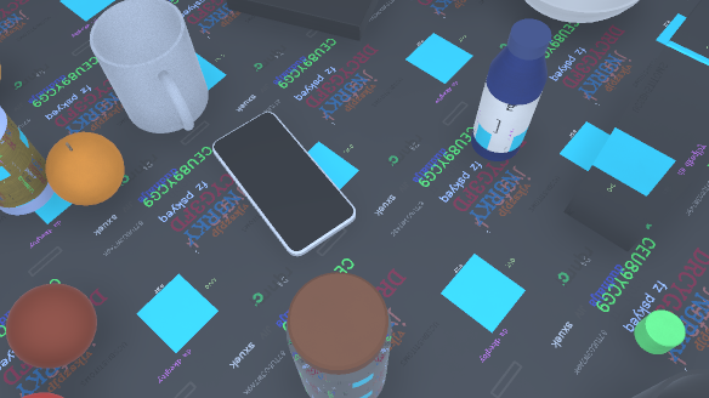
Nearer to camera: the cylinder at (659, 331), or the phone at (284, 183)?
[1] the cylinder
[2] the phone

1

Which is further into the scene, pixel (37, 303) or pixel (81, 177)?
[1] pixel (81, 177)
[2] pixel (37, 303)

1

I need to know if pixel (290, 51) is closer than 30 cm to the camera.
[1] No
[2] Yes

1

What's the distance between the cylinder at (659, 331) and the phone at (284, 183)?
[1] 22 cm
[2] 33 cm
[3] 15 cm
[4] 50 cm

2

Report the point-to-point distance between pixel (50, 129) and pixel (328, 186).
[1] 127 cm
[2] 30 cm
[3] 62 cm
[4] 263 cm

2

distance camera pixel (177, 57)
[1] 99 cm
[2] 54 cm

2

